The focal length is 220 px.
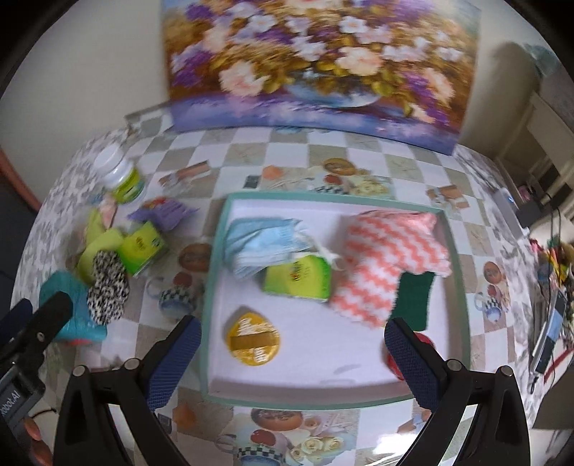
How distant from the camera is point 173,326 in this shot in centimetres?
21.6

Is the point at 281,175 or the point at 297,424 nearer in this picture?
the point at 297,424

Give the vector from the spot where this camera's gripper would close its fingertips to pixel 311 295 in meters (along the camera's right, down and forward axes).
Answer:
(0.019, 0.005, 0.079)

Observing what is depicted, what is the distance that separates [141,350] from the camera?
20.0 centimetres

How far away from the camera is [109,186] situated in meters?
0.23

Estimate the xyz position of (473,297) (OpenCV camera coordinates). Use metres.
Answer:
(0.261, 0.065, 0.229)

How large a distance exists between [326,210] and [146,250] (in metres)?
0.23

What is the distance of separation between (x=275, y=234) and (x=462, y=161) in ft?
1.50

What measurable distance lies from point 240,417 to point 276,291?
142 millimetres

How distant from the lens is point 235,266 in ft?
0.68

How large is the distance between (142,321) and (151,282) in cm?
5.1

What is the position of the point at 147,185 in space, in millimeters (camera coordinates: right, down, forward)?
(-244, -115, 305)

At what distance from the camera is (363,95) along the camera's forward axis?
0.976ft

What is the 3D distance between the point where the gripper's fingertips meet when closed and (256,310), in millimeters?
105

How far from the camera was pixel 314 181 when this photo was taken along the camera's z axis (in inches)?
11.82

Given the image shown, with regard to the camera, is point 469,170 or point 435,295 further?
point 469,170

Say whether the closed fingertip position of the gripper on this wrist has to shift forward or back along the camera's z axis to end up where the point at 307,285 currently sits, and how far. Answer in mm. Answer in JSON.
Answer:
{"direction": "forward", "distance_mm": 82}

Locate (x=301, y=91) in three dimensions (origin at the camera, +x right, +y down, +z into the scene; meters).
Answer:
(0.018, -0.277, 0.304)

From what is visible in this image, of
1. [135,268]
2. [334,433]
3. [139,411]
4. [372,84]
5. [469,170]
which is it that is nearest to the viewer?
[139,411]

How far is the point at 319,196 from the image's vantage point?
25.8 centimetres

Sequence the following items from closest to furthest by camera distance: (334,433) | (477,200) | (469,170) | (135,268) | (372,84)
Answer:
1. (334,433)
2. (135,268)
3. (372,84)
4. (477,200)
5. (469,170)

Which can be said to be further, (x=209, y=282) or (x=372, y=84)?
(x=372, y=84)

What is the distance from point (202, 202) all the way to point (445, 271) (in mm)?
322

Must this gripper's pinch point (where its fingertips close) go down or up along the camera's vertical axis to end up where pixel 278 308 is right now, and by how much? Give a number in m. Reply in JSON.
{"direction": "down", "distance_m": 0.022}

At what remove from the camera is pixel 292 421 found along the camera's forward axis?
17.7cm

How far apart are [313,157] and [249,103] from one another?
0.527ft

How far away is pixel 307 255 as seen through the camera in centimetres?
21.9
